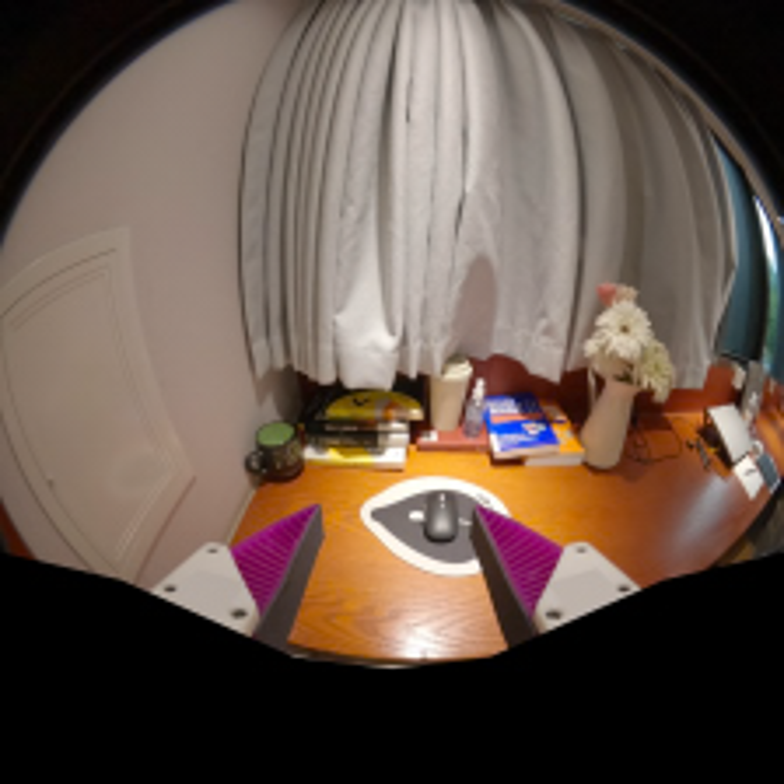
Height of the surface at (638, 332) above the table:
33.4 centimetres.
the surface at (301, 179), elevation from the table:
56.0 centimetres.
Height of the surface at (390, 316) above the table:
31.1 centimetres.
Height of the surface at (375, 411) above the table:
8.9 centimetres.
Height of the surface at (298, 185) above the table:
54.9 centimetres.
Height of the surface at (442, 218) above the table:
47.1 centimetres.
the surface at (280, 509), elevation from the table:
0.0 centimetres.
